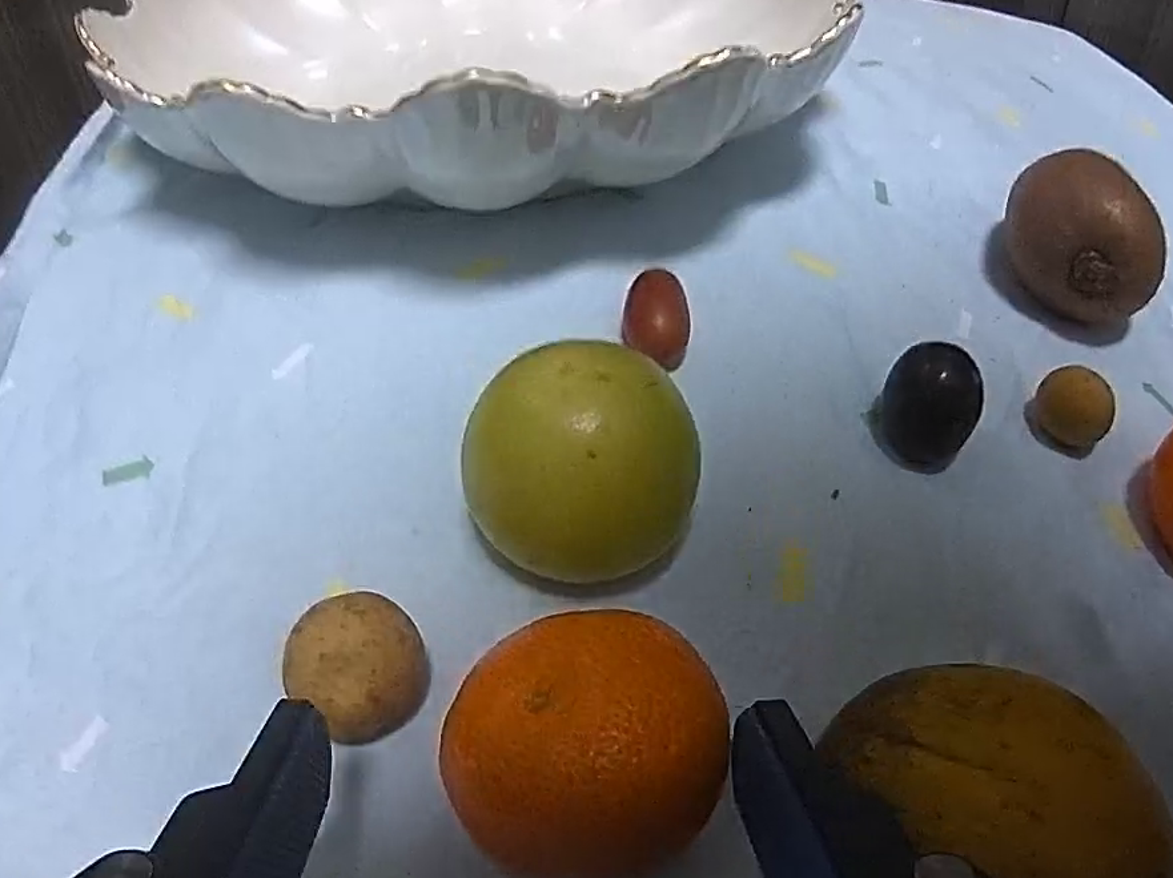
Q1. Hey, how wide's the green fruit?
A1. roughly 1.8 in

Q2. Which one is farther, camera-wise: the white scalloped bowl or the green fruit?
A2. the white scalloped bowl

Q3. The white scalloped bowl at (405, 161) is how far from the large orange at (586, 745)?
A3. roughly 5.8 in

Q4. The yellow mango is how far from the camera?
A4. roughly 4.3 in

